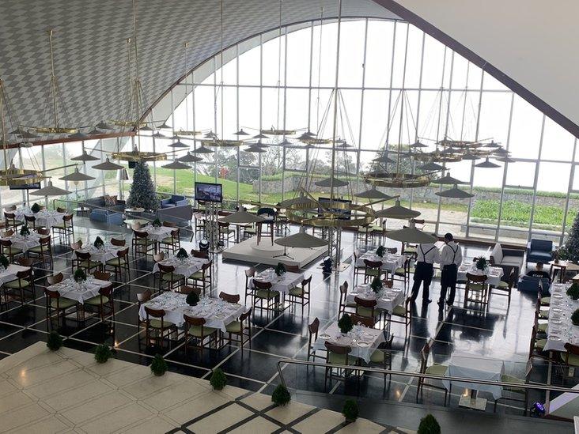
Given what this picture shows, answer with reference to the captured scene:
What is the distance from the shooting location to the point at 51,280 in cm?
1248

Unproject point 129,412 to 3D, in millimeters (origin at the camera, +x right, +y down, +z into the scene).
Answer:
(-2441, 2977, 8789)

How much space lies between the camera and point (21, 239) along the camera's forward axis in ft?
53.8

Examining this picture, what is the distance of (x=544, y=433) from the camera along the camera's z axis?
26.4 feet

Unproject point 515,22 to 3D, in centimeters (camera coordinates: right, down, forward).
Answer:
(377, -325, 969)

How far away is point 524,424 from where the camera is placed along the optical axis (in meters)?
8.27

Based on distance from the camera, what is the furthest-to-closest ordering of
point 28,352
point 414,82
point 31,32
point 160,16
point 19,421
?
point 414,82
point 160,16
point 31,32
point 28,352
point 19,421

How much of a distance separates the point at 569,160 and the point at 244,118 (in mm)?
12319

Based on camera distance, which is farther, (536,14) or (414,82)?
(414,82)

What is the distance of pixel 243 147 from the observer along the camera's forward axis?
77.6ft

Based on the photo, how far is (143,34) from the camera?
59.6 ft

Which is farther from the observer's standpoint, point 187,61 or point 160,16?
point 187,61

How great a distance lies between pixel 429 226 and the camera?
21.7 meters

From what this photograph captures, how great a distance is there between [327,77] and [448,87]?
468 centimetres

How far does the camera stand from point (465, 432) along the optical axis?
26.7 feet

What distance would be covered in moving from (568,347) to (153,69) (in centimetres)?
1736

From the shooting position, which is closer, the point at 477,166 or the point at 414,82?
the point at 477,166

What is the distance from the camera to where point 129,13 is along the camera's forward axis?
1605 cm

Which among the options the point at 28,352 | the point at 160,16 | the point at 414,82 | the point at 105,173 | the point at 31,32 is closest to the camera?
the point at 28,352

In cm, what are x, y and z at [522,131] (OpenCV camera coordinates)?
(788, -289, 1964)

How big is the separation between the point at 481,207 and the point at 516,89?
441 inches

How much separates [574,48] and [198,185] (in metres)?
11.7

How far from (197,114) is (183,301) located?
14860 millimetres
